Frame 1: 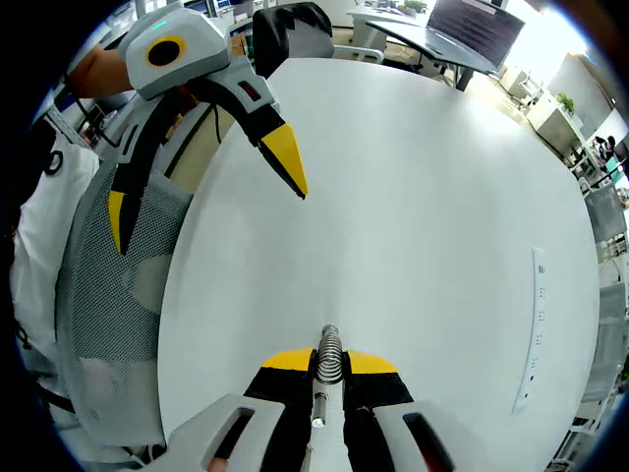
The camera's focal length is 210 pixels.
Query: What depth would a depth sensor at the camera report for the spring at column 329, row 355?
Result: Somewhere near 0.107m.
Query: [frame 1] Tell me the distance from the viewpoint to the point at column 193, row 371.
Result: 0.187m, roughly.
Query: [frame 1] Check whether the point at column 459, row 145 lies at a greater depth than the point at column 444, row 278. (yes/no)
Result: yes
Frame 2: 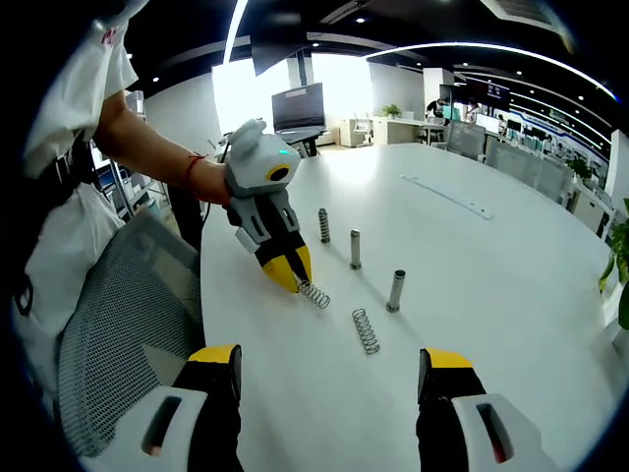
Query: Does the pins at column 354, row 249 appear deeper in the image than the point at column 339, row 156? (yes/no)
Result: no
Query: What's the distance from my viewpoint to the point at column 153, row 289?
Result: Approximately 0.221m.
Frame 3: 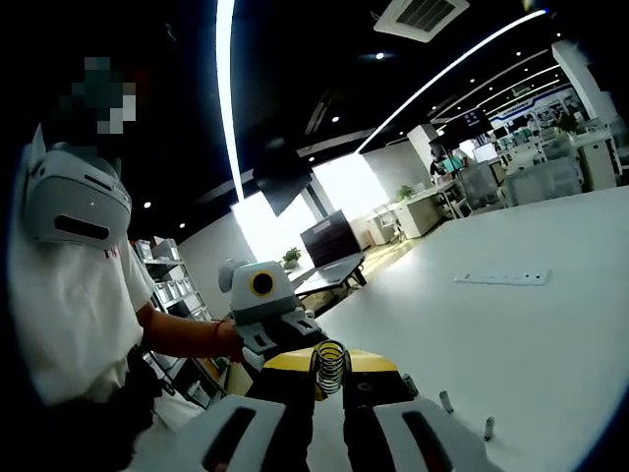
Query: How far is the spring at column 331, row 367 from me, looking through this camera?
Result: It's about 0.098m away.
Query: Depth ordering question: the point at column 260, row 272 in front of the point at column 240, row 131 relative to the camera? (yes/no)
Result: yes
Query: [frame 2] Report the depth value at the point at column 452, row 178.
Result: 0.555m.
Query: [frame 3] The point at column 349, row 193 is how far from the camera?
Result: Around 4.738m.
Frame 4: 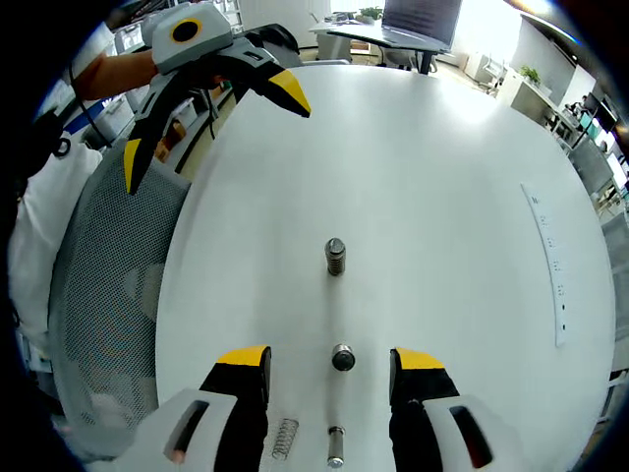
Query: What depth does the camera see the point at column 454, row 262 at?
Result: The point at column 454, row 262 sits about 0.194m away.
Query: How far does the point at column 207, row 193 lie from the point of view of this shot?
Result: It's roughly 0.248m from the lens.
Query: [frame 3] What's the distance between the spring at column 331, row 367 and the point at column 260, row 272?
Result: Roughly 0.142m in a straight line.
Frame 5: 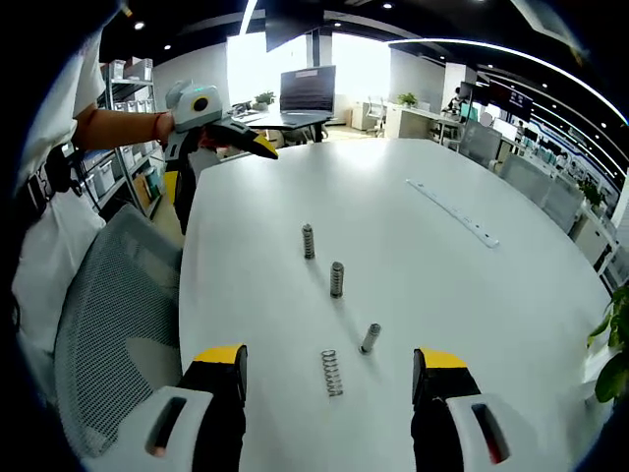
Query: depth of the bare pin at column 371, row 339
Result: The bare pin at column 371, row 339 sits about 0.185m away.
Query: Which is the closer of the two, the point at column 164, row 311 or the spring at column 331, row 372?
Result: The spring at column 331, row 372 is closer to the camera.
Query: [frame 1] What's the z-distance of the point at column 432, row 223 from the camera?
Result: Approximately 0.236m.
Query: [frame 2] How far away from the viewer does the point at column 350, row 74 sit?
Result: It's 3.379m away.
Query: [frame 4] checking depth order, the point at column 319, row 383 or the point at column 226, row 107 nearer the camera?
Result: It looks like the point at column 319, row 383 is nearer.
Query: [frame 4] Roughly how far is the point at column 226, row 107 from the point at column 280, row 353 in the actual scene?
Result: My estimate is 2.322m.
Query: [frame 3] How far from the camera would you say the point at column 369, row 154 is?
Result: 4.892m, roughly.
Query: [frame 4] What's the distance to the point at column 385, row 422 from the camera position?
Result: About 0.140m.
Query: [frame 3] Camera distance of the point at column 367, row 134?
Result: Roughly 4.311m from the viewpoint.
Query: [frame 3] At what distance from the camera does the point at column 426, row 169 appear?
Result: Depth: 5.212m.
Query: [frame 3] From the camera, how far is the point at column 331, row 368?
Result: 0.098m or so.
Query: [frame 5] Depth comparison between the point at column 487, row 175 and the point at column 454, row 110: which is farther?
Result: I'd go with the point at column 454, row 110.
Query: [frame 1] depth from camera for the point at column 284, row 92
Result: It's roughly 0.311m from the lens.
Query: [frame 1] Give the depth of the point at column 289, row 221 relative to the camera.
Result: The depth is 0.237m.
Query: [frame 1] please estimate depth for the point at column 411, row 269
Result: The point at column 411, row 269 sits about 0.221m away.
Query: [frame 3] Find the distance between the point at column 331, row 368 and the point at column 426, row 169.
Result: Approximately 6.368m.
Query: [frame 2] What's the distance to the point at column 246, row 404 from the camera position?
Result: Roughly 0.152m from the viewpoint.
